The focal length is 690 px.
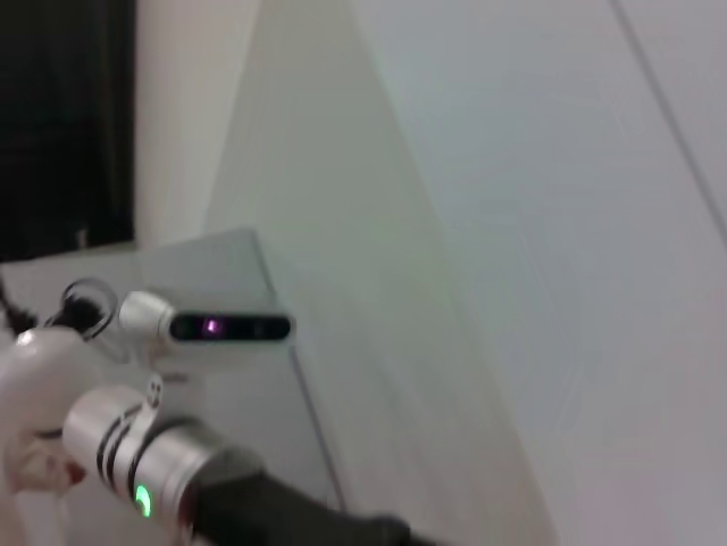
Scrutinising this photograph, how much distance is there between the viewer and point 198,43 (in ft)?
6.025

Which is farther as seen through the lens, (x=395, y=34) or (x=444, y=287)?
(x=444, y=287)

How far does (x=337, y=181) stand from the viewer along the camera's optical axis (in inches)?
52.36

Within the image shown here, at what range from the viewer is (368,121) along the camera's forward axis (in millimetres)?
1156

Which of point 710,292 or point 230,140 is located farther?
point 230,140

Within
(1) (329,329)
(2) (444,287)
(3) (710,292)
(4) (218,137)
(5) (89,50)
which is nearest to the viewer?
(3) (710,292)

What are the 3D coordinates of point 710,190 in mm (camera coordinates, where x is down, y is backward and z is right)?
(-63, -517, 253)

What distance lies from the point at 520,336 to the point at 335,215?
2.294 feet

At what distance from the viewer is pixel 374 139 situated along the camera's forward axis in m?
1.157

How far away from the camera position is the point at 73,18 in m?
2.398

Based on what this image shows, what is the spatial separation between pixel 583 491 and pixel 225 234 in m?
1.273

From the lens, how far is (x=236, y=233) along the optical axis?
1.815m

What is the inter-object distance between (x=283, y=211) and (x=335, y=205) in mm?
285

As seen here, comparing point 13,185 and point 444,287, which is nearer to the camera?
point 444,287

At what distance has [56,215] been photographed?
3.160m

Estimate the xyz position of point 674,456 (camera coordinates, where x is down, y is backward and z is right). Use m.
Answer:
(0.156, -0.598, 0.260)

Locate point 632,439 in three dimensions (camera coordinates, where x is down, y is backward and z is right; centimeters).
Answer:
(15.2, -63.9, 24.0)

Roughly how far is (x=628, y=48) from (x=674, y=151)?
0.304ft

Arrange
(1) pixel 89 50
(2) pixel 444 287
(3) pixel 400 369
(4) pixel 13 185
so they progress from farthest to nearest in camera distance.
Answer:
(4) pixel 13 185, (1) pixel 89 50, (3) pixel 400 369, (2) pixel 444 287

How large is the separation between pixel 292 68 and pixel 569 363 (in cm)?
89.4

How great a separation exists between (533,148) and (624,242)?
0.136 meters

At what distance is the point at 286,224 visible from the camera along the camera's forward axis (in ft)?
5.330

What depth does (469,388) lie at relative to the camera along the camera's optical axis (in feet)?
3.738
